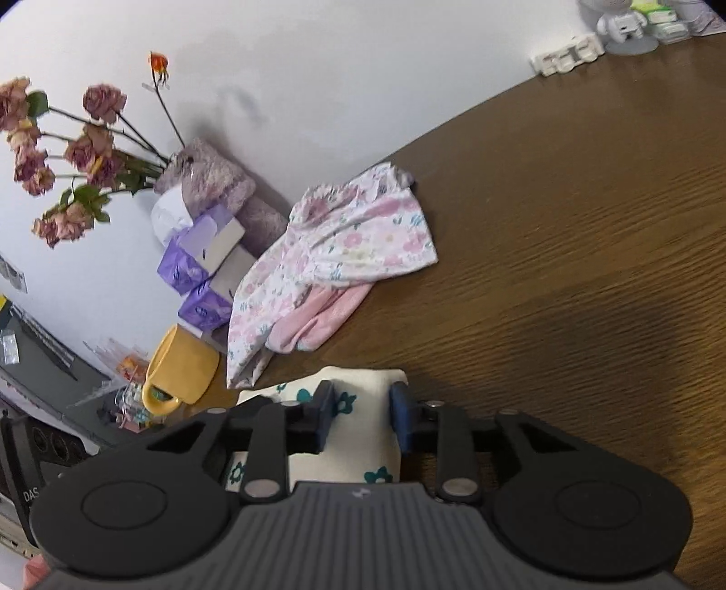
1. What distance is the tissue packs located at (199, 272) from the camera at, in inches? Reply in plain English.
The tissue packs located at (199, 272) sits about 17.1 inches away.
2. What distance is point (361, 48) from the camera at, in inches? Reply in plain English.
Point (361, 48) sits about 14.7 inches away.
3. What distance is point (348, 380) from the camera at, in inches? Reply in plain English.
Point (348, 380) sits about 5.7 inches away.
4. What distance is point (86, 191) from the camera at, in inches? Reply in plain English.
Point (86, 191) sits about 17.2 inches away.
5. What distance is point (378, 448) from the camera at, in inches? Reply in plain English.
Point (378, 448) sits about 4.9 inches away.
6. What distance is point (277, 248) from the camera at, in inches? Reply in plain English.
Point (277, 248) sits about 17.1 inches away.
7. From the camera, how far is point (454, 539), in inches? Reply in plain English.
Its depth is about 1.7 inches.
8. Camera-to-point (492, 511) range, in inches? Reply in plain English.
Depth: 1.9 inches.
